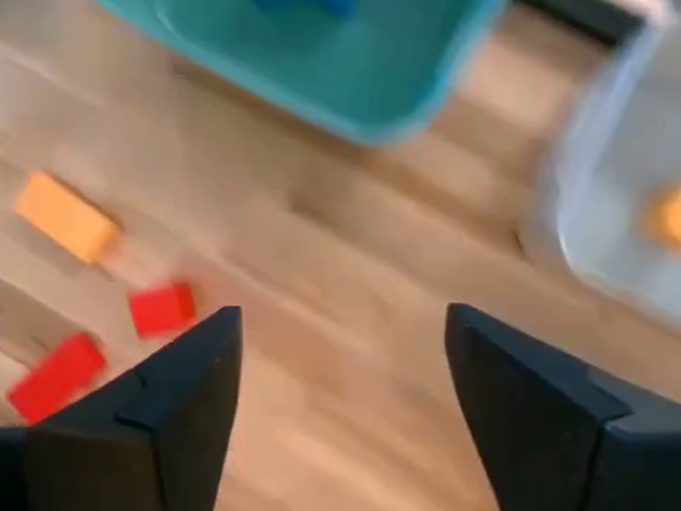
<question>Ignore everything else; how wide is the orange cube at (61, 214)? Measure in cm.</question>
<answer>3.2</answer>
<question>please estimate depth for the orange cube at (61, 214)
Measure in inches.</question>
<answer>12.3</answer>
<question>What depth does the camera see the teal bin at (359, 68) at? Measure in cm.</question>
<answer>31.3</answer>
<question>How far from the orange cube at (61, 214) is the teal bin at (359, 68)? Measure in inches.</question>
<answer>8.4</answer>
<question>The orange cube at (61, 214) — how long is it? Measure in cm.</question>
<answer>6.6</answer>
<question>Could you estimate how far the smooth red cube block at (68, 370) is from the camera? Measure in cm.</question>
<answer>31.3</answer>
